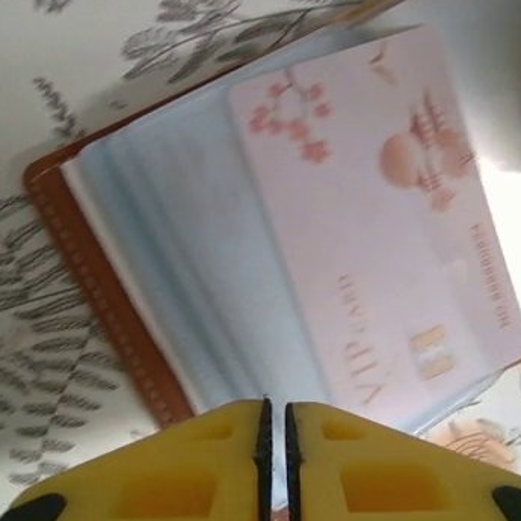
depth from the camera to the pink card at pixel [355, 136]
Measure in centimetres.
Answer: 13.7 centimetres
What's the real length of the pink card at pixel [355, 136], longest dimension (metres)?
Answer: 0.087 metres
